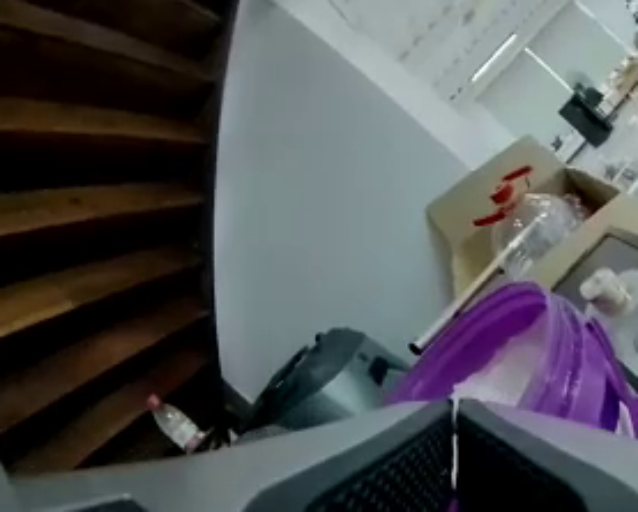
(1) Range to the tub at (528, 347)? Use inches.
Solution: ~7.3 inches
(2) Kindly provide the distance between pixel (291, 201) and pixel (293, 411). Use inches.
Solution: ~34.8 inches
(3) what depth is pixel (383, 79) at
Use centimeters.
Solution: ~153.5 centimeters
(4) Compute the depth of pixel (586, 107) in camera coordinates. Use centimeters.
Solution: ~440.2 centimeters
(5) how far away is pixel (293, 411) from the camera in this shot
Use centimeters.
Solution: ~113.5 centimeters
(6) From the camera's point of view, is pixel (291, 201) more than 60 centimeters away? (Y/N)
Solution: Y
